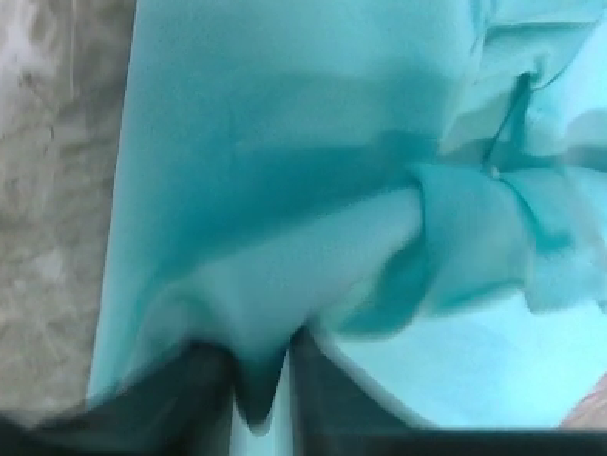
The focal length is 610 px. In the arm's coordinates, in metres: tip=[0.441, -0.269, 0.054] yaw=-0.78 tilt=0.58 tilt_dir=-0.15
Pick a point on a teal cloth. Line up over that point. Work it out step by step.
Teal cloth: pixel (423, 90)
Going straight down, the gripper lands at: (220, 259)
Offset right in the picture ≈ 0.061 m
Offset up in the picture ≈ 0.041 m
Picture right, in the arm's axes = (cos(yaw), sin(yaw)) = (cos(-0.78), sin(-0.78)) = (0.711, -0.703)
Picture up, in the arm's axes = (-sin(yaw), cos(yaw)) = (0.703, 0.711)
Move = offset right × picture right + offset up × picture up = 0.061 × (0.711, -0.703) + 0.041 × (0.703, 0.711) = (0.072, -0.014) m
Goal = tip + move = (0.441, -0.269) + (0.072, -0.014) = (0.513, -0.283) m
Distance to move = √(0.072² + (-0.014)²) = 0.073 m
Already lined up (within 0.02 m)? 0.073 ≥ 0.02, so no
